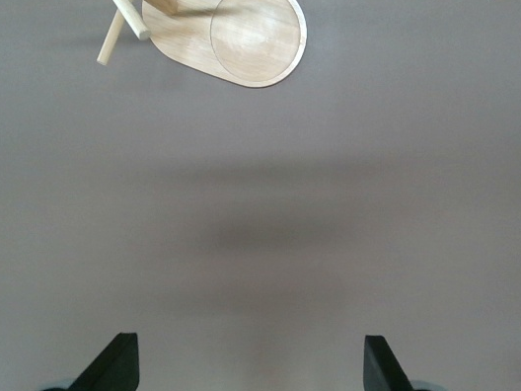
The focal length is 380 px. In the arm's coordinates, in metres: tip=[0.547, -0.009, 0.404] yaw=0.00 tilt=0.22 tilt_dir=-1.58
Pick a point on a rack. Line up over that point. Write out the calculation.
Rack: pixel (225, 24)
Going straight down, the gripper lands at: (270, 153)
Offset right in the picture: about -0.055 m
Offset up in the picture: about 0.173 m
Picture right, in the arm's axes = (cos(yaw), sin(yaw)) = (cos(0.00), sin(0.00)) = (1.000, 0.000)
Picture up, in the arm's axes = (-sin(yaw), cos(yaw)) = (0.000, 1.000)
Move = offset right * picture right + offset up * picture up = -0.055 * (1.000, 0.000) + 0.173 * (0.000, 1.000) = (-0.055, 0.173) m
Goal = tip + move = (0.547, -0.009) + (-0.055, 0.173) = (0.492, 0.164) m
Distance to move = sqrt((-0.055)^2 + 0.173^2) = 0.182 m
Lined up before the move (within 0.02 m)? 0.182 >= 0.02, so no
